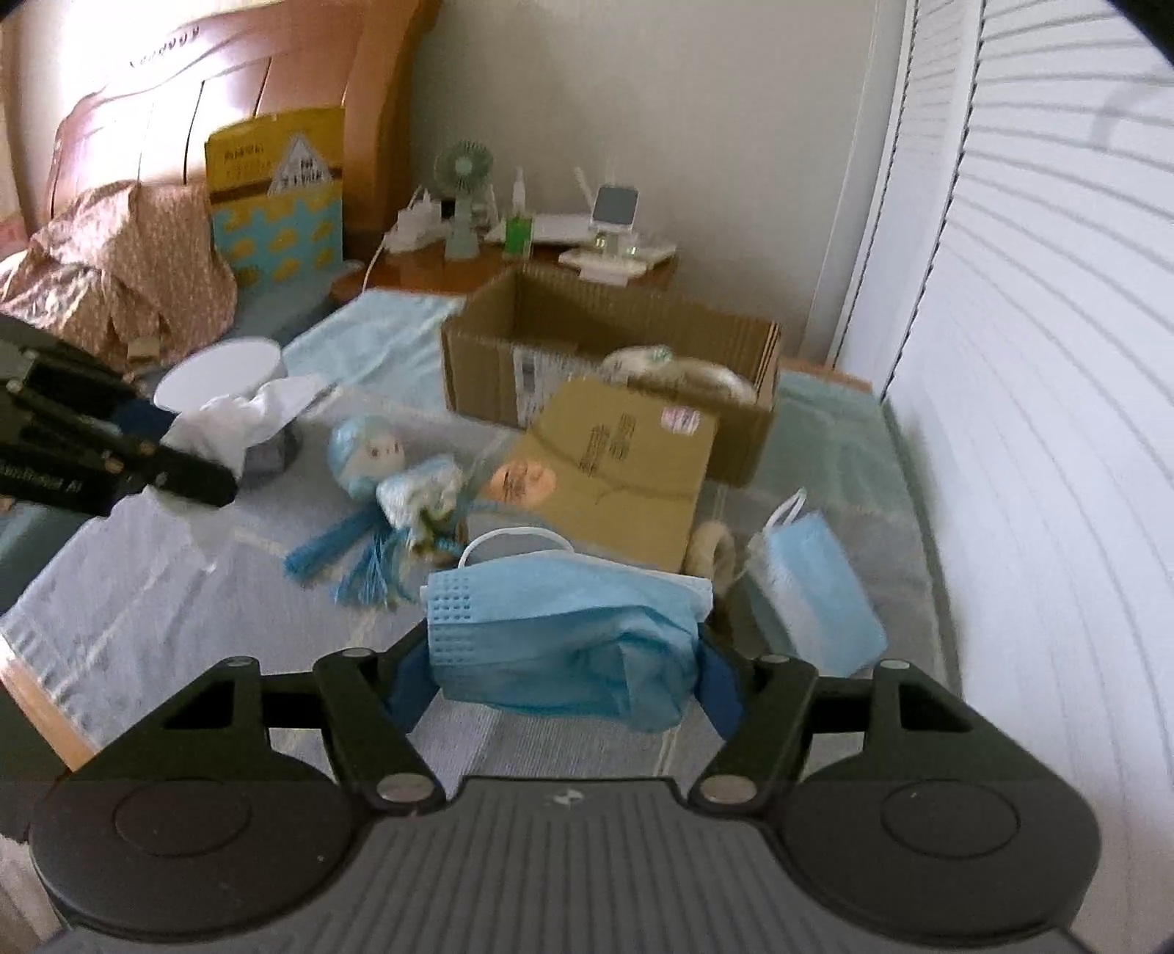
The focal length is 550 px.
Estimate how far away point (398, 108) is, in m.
0.771
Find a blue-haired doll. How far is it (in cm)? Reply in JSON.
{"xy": [382, 485], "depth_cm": 29.3}
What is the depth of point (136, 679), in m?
0.211
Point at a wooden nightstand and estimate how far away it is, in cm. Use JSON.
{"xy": [441, 268], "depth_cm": 80.5}
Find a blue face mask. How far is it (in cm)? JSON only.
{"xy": [566, 632], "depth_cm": 11.5}
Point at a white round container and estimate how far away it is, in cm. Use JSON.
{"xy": [221, 375], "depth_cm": 30.2}
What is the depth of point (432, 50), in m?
0.792
